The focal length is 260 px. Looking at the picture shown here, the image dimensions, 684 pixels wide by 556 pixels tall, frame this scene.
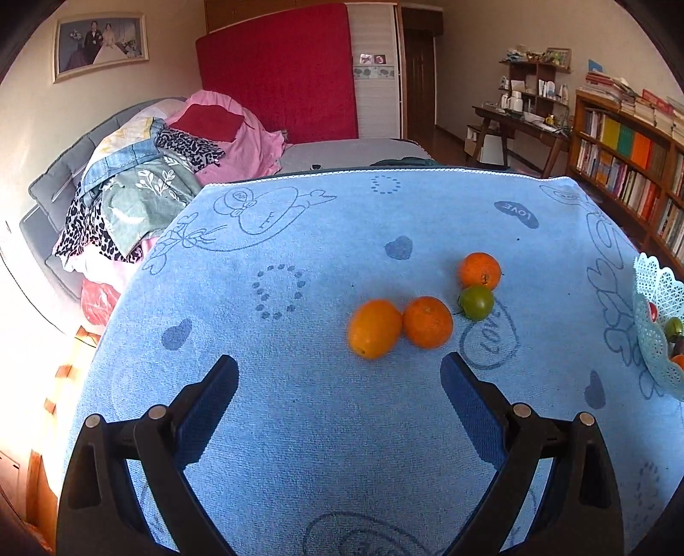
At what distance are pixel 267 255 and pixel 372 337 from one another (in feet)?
0.513

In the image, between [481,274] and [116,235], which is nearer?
[481,274]

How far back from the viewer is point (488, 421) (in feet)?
0.216

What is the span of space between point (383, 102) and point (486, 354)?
11.008 ft

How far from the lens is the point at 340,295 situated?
0.751ft

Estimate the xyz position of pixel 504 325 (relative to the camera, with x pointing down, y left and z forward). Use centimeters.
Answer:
(3.7, -14.3, 19.4)

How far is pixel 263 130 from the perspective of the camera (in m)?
1.714

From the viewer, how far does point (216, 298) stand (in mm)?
233

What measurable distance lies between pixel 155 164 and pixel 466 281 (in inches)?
40.27

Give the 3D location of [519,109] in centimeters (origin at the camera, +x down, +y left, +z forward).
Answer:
(-143.2, -148.9, 143.7)

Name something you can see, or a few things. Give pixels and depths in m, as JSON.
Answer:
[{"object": "yellow-orange fruit", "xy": [374, 328], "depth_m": 0.172}, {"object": "green fruit", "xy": [476, 303], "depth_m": 0.188}, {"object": "blue towel", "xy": [299, 428], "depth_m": 0.150}]

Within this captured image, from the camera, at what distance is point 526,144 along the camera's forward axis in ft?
5.966

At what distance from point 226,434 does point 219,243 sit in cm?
22.3

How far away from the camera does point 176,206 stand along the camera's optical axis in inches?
28.52

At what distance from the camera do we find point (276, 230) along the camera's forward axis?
30.1 centimetres

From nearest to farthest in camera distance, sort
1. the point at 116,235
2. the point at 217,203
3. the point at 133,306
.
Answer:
1. the point at 133,306
2. the point at 217,203
3. the point at 116,235

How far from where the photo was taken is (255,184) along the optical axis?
1.407ft

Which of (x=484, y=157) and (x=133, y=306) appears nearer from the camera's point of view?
(x=133, y=306)
